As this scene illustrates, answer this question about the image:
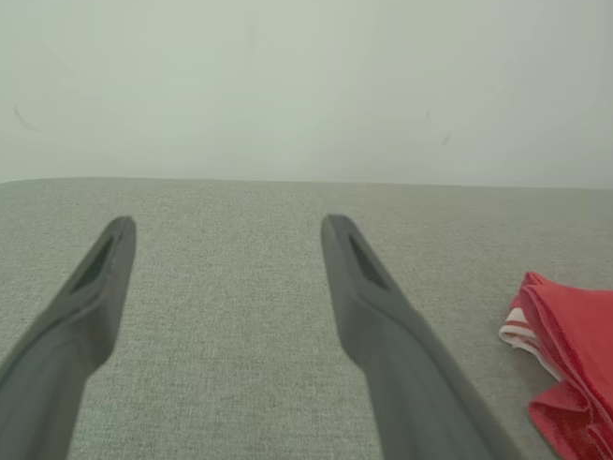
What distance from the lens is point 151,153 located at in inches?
24.00

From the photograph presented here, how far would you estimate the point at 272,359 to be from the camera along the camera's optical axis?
0.257m

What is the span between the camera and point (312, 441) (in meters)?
0.220

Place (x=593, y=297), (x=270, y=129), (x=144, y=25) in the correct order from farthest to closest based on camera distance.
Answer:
(x=270, y=129) → (x=144, y=25) → (x=593, y=297)

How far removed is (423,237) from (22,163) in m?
0.548

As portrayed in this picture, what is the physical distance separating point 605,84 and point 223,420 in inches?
25.99

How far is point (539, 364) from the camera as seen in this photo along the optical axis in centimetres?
27.5

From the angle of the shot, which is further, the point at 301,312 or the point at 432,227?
the point at 432,227

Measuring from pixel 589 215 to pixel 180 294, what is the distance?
375 mm

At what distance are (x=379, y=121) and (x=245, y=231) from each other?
0.335m

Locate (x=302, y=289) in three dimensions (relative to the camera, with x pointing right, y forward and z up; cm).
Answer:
(-0.3, 30.7, -4.0)

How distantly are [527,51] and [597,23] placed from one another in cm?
8.6

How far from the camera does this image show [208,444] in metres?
0.212

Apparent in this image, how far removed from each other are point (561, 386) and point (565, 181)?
0.534 meters

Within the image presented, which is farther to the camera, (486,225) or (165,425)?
(486,225)

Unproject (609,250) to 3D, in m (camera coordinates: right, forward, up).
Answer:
(0.232, 0.393, -0.016)

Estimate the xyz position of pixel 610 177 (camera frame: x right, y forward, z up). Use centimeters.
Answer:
(42.1, 70.9, 7.4)

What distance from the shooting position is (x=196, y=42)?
553 mm

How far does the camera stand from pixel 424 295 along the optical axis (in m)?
0.314

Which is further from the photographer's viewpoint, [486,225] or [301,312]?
[486,225]

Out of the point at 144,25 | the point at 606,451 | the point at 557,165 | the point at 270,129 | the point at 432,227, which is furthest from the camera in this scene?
the point at 557,165

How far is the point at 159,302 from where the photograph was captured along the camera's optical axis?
285 mm

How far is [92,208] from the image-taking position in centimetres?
40.0
